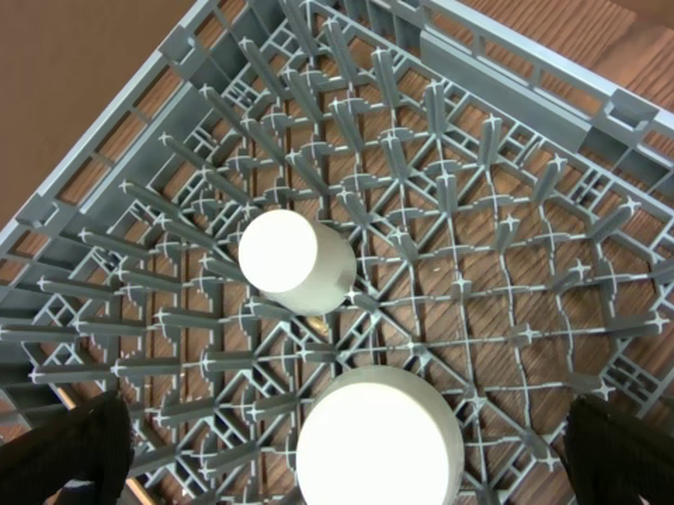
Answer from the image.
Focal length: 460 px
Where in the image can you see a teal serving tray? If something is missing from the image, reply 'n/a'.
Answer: n/a
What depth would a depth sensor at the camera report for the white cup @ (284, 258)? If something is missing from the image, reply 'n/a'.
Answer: 30.7 cm
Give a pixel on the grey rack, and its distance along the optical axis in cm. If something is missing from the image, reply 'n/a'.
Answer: (535, 281), 36.9 cm
